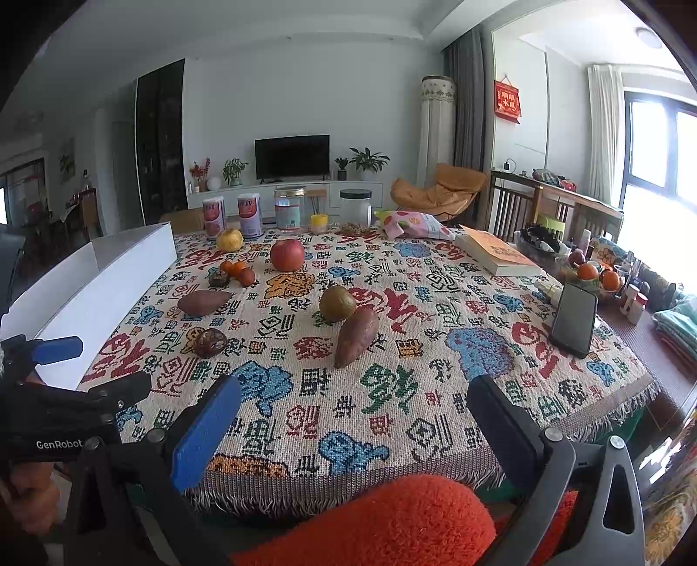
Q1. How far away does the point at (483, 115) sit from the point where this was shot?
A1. 1.91 metres

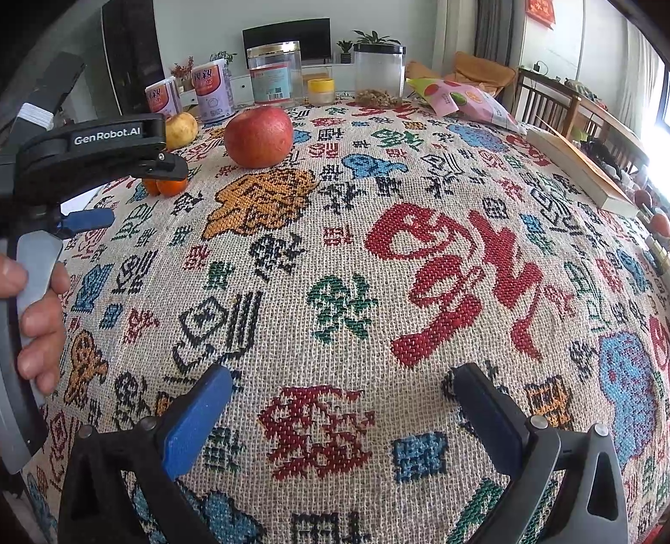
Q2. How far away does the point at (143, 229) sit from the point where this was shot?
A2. 0.19 metres

